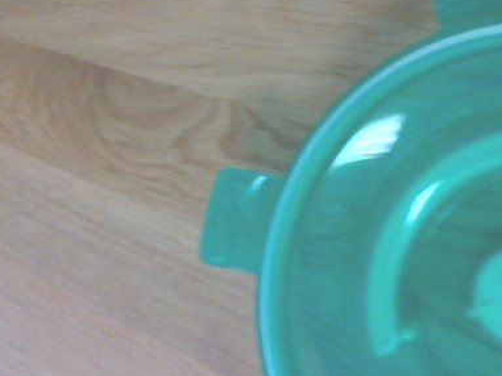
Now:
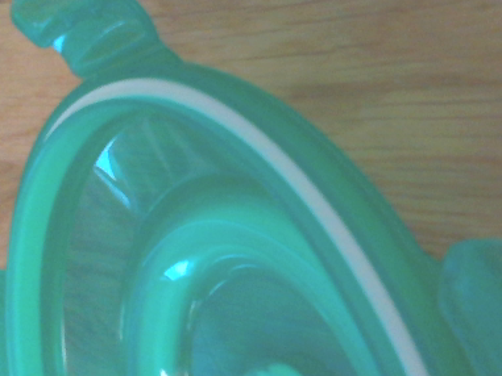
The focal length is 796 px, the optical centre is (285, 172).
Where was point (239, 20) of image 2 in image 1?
[416, 18]
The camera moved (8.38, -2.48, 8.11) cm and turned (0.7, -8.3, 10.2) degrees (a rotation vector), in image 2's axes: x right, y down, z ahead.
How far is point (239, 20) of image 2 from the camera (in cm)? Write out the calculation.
In image 1: (416, 18)
Lens distortion: small
With the camera's turn undone = (416, 18) rotated by (-0.7, 8.3, -10.2) degrees = (507, -9)
Shift in x = 507 - 239 = 268 px
Pixels from centre = 507 - 285 = 222 px
Depth = (focal length * move right - pixels from centre * move ahead) / shift = (796 * 8.38 - 222 * 8.11) / 268 = (6670.48 - 1800.42) / 268 = 4870.06 / 268 = 18.2 cm
